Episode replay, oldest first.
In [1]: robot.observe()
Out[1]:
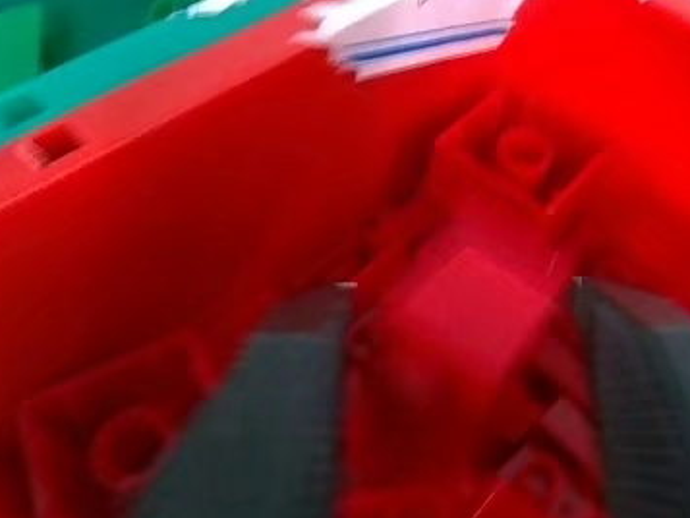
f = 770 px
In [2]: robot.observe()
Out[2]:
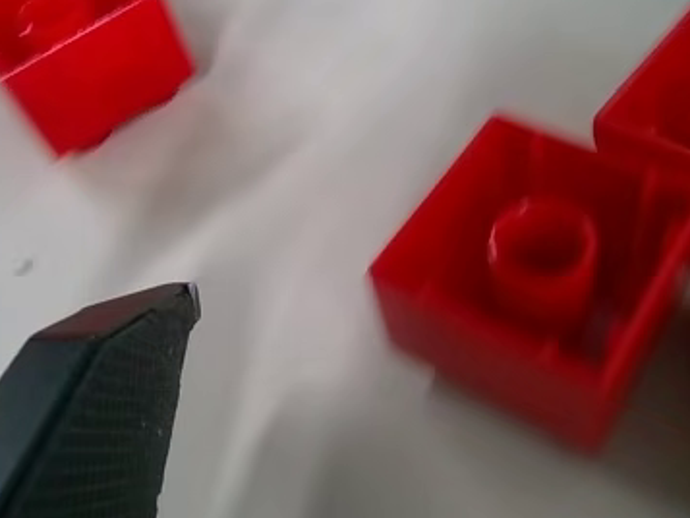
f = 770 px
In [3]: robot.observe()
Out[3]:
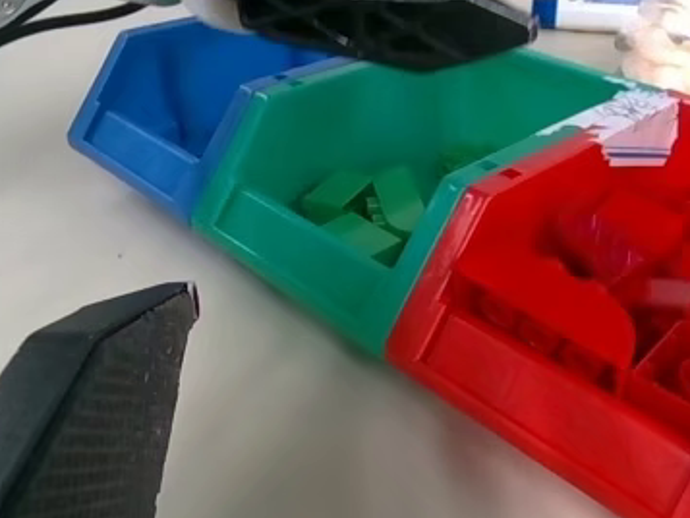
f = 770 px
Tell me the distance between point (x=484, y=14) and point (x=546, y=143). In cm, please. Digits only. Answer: 11.4
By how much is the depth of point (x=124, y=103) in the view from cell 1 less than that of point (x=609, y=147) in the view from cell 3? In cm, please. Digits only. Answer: 16.7
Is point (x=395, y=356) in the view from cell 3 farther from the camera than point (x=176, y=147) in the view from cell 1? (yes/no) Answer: yes
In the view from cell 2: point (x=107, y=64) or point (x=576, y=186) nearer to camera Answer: point (x=576, y=186)
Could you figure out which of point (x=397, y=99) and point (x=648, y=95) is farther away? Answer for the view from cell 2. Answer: point (x=397, y=99)
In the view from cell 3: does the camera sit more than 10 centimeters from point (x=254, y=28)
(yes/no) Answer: yes
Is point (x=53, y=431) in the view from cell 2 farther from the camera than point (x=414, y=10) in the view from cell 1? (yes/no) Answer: no
